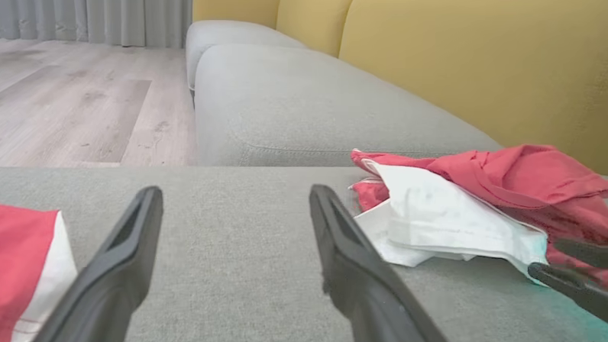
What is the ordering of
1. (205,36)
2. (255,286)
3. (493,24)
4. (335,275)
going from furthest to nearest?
1. (205,36)
2. (493,24)
3. (255,286)
4. (335,275)

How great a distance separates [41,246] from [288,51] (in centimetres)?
126.3

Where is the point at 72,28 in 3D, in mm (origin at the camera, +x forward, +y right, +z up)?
(3035, -2081, 1301)

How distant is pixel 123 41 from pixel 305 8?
2.00m

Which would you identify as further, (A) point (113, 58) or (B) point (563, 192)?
(A) point (113, 58)

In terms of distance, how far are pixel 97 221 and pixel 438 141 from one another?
1.998 ft

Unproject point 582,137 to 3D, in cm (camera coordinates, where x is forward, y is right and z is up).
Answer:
(73.8, 48.4, 6.0)

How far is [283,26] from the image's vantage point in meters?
2.46

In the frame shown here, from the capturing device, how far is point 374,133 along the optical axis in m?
0.70

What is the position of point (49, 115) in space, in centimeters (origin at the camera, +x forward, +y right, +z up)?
(143.0, -108.7, 23.9)

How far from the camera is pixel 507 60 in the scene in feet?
2.80

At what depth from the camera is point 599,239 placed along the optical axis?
32.3cm

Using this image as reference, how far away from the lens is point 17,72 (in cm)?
192.8

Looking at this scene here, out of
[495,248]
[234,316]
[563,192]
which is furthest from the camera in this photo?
[563,192]

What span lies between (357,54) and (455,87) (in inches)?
24.15

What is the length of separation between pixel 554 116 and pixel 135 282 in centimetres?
84.9

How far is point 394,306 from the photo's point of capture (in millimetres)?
70

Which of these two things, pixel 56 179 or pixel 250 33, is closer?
pixel 56 179

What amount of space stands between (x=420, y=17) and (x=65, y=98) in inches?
62.45

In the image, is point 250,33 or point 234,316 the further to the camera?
point 250,33

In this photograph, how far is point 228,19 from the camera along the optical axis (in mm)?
2590

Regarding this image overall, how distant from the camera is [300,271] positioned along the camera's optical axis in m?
0.27

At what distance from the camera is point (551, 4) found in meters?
0.78
